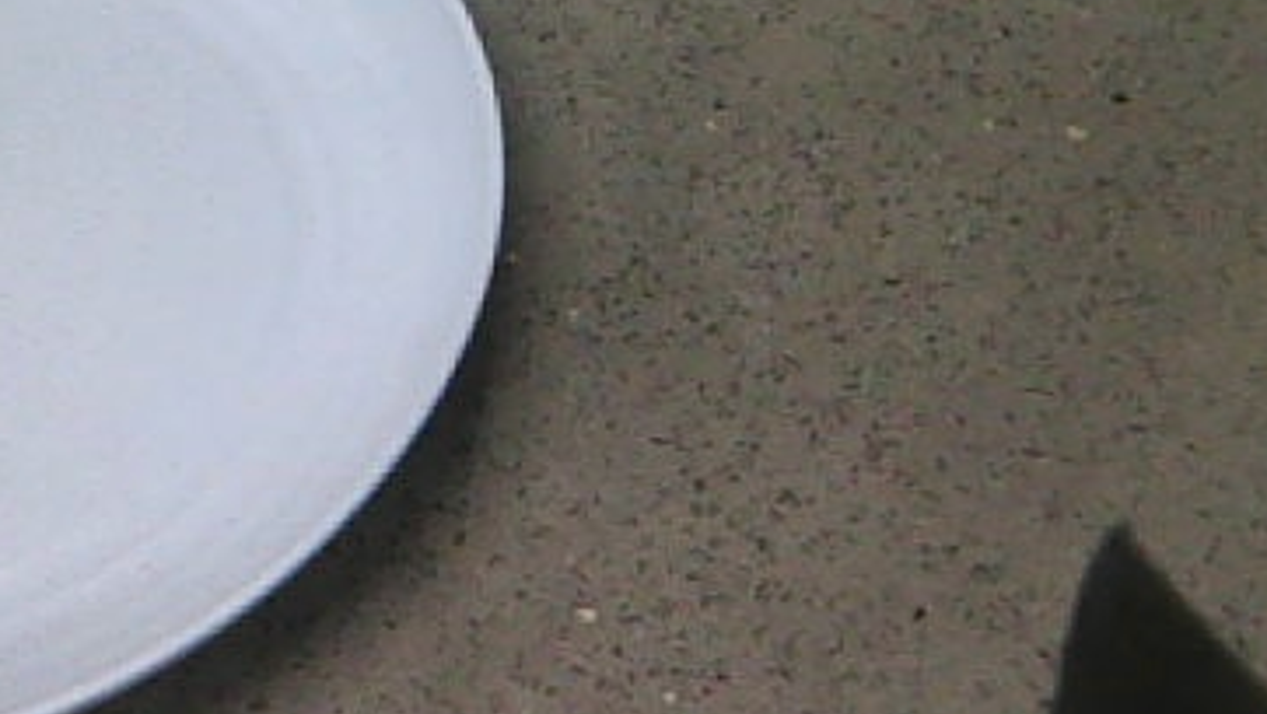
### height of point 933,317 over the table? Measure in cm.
around 0.0 cm

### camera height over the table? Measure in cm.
around 25.7 cm

